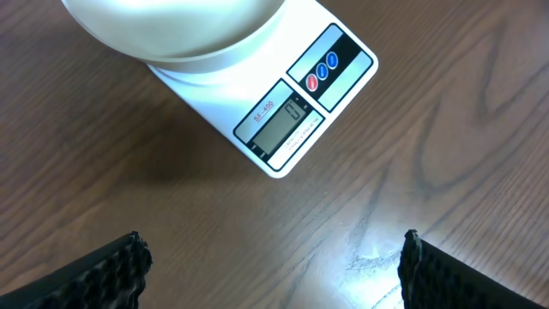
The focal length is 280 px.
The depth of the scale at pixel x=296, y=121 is 25.5 cm.
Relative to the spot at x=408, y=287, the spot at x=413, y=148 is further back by 17.5 cm.
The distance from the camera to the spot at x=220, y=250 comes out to 25.7 cm.
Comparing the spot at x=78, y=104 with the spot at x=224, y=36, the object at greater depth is the spot at x=78, y=104.
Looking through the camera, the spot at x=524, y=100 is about 27.7 cm away.
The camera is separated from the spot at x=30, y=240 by 25.6 cm.
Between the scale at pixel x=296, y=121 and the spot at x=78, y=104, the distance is 21.4 cm.
